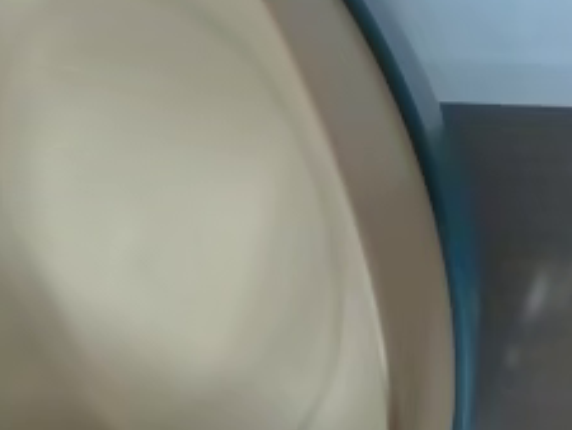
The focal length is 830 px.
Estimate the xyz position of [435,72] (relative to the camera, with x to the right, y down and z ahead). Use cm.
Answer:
(3.2, -3.0, 17.2)

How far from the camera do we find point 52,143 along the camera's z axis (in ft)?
0.73

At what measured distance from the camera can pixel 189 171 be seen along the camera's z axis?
0.20 m

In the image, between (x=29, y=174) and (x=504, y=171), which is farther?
(x=29, y=174)

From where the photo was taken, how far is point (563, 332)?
17.4cm

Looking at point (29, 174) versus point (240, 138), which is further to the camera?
point (29, 174)

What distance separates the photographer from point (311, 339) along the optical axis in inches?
7.65

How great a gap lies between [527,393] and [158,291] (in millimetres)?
96

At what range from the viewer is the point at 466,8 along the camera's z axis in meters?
0.17

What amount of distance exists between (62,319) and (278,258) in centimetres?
7.7

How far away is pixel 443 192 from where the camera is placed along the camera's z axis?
7.02 inches

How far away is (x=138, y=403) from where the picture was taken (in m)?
0.23

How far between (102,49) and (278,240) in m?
0.06

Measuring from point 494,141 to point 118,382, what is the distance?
0.12 meters

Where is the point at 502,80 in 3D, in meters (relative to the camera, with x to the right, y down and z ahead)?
(0.044, -0.028, 0.166)

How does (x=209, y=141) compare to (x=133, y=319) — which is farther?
(x=133, y=319)

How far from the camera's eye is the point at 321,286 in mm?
189
